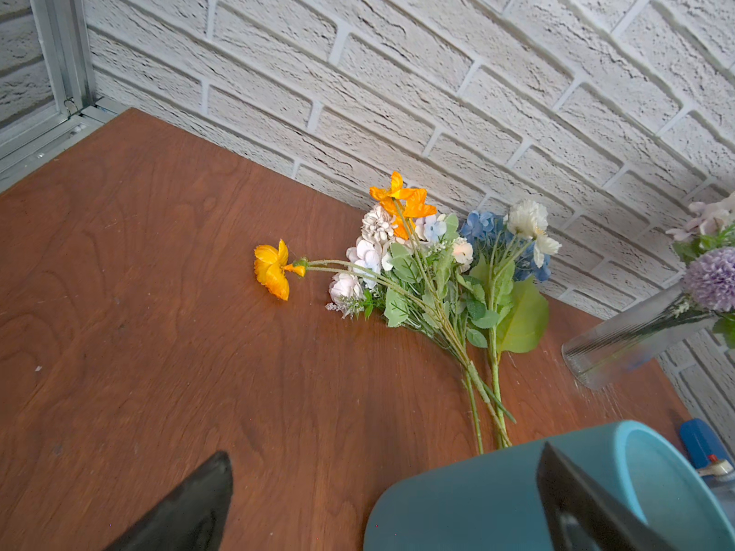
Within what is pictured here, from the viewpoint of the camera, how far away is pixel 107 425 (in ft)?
0.775

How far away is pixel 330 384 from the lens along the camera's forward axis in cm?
32.2

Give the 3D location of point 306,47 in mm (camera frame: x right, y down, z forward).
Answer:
(-78, -276, 415)

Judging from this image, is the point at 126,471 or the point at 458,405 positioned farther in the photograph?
the point at 458,405

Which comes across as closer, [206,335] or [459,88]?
[206,335]

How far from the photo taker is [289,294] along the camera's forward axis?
360 mm

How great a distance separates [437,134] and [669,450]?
1.442ft

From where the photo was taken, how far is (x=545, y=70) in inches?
16.01

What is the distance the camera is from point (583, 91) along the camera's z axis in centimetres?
41.8

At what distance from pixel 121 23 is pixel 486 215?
547mm

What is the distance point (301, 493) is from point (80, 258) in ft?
0.924

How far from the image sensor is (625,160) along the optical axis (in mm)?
474

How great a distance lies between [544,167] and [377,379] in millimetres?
418

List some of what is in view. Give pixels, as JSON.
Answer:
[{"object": "filled glass vase", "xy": [630, 339]}]

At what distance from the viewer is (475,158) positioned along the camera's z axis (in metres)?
0.493

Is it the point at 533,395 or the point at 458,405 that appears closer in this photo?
the point at 458,405

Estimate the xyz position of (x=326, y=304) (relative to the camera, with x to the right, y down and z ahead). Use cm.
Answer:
(-4.9, 3.5, 38.3)

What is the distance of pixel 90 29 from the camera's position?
1.376 feet
